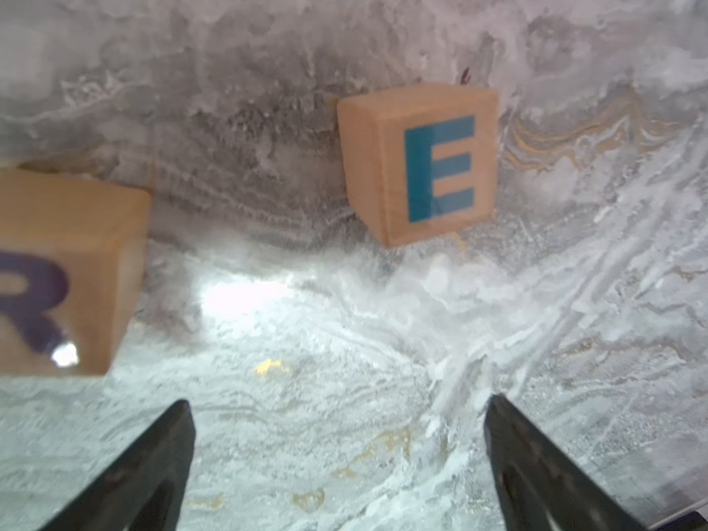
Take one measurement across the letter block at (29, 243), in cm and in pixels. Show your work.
Actual size ≈ 4.0 cm
Edges: (28, 374), (30, 171)
Size in pixels = sqrt((30 - 28)^2 + (374 - 171)^2) = 203 px
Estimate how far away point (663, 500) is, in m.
0.267
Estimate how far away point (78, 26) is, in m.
0.073
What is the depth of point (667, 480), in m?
0.256
